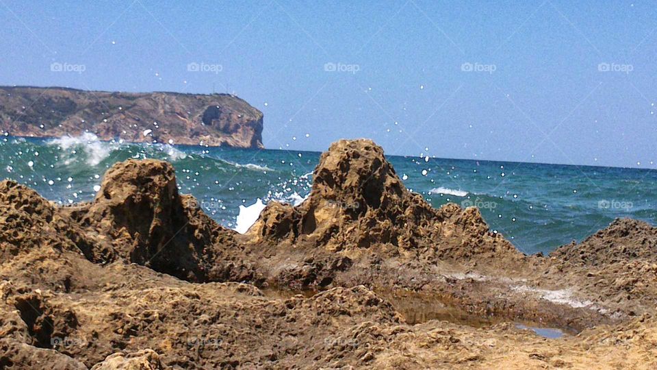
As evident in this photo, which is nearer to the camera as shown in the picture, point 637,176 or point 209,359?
point 209,359

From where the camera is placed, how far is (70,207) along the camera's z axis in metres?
7.27

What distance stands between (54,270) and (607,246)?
591 centimetres

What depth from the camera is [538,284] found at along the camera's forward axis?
25.1ft

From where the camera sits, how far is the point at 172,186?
26.6ft

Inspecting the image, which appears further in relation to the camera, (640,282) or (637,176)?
(637,176)

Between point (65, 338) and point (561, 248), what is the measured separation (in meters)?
6.53

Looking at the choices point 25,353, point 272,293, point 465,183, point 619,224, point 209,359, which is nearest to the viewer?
point 25,353

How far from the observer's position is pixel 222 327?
4562 mm

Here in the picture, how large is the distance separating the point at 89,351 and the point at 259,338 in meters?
0.94

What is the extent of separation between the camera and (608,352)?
4.34m

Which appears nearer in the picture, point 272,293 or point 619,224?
point 272,293

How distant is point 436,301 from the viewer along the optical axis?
768 centimetres

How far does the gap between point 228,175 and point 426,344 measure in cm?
1748

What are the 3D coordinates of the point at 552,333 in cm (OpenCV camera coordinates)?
(182, 121, 665)

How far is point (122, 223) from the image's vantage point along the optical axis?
7.39 metres

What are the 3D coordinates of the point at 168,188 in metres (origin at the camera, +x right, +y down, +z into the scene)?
(-1.57, 0.03, 7.97)

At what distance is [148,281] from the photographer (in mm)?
5523

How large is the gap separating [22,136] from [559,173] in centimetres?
4396

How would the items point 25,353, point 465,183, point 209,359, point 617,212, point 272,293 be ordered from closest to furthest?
1. point 25,353
2. point 209,359
3. point 272,293
4. point 617,212
5. point 465,183

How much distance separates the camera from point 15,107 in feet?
212

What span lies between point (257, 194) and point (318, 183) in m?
9.11

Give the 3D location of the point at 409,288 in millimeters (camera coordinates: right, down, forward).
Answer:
(795, 1010, 8008)
